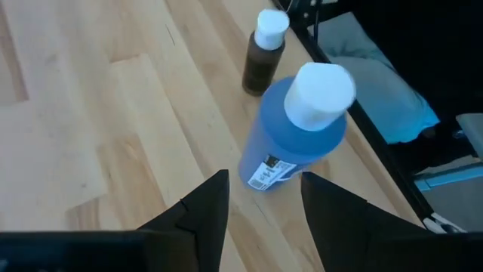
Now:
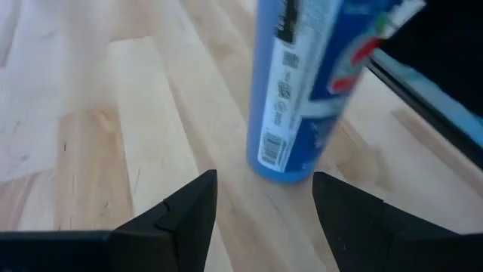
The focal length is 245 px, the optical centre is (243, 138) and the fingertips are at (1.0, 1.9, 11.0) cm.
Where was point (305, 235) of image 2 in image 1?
[282, 234]
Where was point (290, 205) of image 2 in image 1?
[272, 211]
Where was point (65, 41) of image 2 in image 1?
[70, 66]
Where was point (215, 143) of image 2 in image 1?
[216, 163]
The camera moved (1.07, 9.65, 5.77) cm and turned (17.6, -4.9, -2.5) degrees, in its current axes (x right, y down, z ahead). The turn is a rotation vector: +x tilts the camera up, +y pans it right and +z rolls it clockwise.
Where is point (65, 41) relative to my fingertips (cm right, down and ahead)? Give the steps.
Same point in image 1: (70, 66)
Lens distortion: small
Corrected for the turn = (70, 66) rotated by (-17.6, 4.9, 2.5) degrees = (108, 139)
Shift in y = 139 - 41 = 98 px
Pixels from centre = 139 - 138 = 1 px
Depth = (focal length × move down - pixels from centre × move ahead) / shift = (245 × 9.65 - 1 × 5.77) / 98 = (2364.25 - 5.77) / 98 = 2358.48 / 98 = 24.1 cm
Right of the camera ≈ -17.8 cm
Down from the camera ≈ -9.6 cm
From the fingertips = (right, down, depth) - fingertips = (-17.8, -9.6, 24.1) - (1.0, 1.9, 11.0) = (-18.8, -11.5, 13.1) cm
Between the fingers? no
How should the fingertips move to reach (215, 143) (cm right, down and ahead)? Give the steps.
Same point in image 1: (216, 163)
Lens distortion: small
Corrected for the turn = (216, 163) rotated by (-17.6, 4.9, 2.5) degrees = (233, 243)
Shift in y = 243 - 143 = 100 px
Pixels from centre = 243 - 138 = 105 px
Depth = (focal length × move down - pixels from centre × move ahead) / shift = (245 × 9.65 - 105 × 5.77) / 100 = (2364.25 - 605.85) / 100 = 1758.4 / 100 = 17.6 cm
Right of the camera = (x - centre x) × depth / focal length = (215 - 243) × 17.6 / 245 = -2.0 cm
Down from the camera = (y - centre y) × depth / focal length = (143 - 138) × 17.6 / 245 = 0.4 cm
From the fingertips = (right, down, depth) - fingertips = (-2.0, 0.4, 17.6) - (1.0, 1.9, 11.0) = (-3.0, -1.5, 6.6) cm
Between the fingers? no
